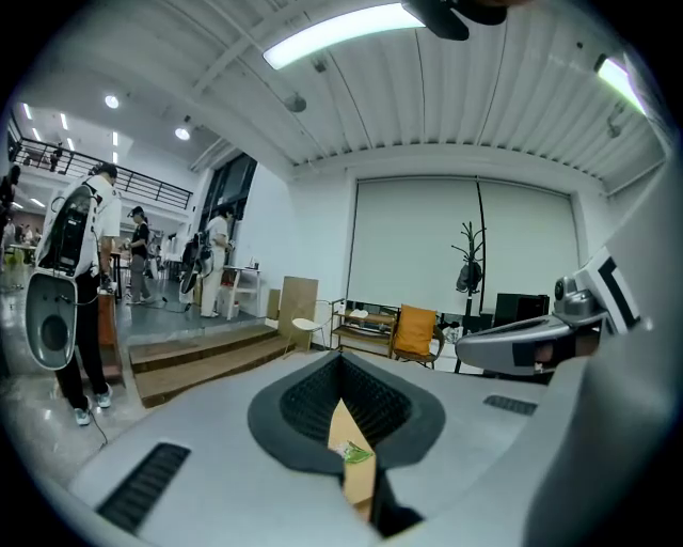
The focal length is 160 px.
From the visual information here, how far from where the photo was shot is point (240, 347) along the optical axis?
1.63 metres

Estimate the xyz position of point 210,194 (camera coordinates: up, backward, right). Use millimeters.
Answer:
(2837, -4531, -4628)

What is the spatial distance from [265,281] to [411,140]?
309.2 cm

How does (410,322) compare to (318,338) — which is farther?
(318,338)

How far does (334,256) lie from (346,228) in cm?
42.3

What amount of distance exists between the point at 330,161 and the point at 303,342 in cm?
271.5

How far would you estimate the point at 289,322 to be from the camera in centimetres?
227.4

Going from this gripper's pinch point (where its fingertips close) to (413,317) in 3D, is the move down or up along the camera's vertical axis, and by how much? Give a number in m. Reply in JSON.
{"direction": "down", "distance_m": 0.417}

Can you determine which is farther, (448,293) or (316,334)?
(316,334)

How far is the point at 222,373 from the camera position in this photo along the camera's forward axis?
1.11 m

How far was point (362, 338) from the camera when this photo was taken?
1.67 meters

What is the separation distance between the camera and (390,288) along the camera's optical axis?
2.04 meters

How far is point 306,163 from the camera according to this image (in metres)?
2.38

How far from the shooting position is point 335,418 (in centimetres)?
53.9

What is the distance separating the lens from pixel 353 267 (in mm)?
2260

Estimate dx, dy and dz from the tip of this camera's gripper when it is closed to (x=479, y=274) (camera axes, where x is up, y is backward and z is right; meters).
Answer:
(0.054, -1.200, 1.374)

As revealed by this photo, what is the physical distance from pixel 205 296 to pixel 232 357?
104.6cm

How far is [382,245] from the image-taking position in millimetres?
2125

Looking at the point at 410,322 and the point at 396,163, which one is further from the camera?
the point at 396,163

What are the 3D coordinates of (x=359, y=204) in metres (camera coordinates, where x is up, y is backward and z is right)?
(1.042, -2.298, 0.284)

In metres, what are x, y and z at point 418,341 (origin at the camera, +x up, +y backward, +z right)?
(-0.682, -1.474, 0.797)

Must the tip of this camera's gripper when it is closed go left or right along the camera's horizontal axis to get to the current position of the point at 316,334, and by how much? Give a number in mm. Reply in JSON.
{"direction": "left", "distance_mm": 342}

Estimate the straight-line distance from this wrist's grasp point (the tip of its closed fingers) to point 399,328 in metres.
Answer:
1.70

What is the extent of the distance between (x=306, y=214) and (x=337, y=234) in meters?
0.66

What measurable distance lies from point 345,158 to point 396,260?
1.67 meters
